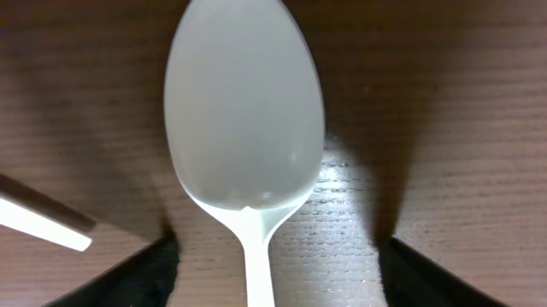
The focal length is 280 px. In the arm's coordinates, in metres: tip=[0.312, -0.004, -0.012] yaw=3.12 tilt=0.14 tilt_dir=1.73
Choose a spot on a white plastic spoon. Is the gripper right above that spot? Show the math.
White plastic spoon: at (245, 122)
Spot straight below the gripper: (272, 249)
Offset right in the image: about -0.006 m
Offset up in the image: about 0.052 m
Image right, in the arm's axes = (cos(yaw), sin(yaw)) = (cos(3.12), sin(3.12)) = (-1.000, 0.022)
Image up, in the arm's axes = (-sin(yaw), cos(yaw)) = (-0.022, -1.000)
Move = offset right * image right + offset up * image up = -0.006 * (-1.000, 0.022) + 0.052 * (-0.022, -1.000) = (0.005, -0.052) m
Target = tip + move = (0.312, -0.004) + (0.005, -0.052) = (0.317, -0.056) m
Length of the move = sqrt(0.005^2 + (-0.052)^2) = 0.052 m
Lined up (within 0.02 m)? 0.052 >= 0.02, so no
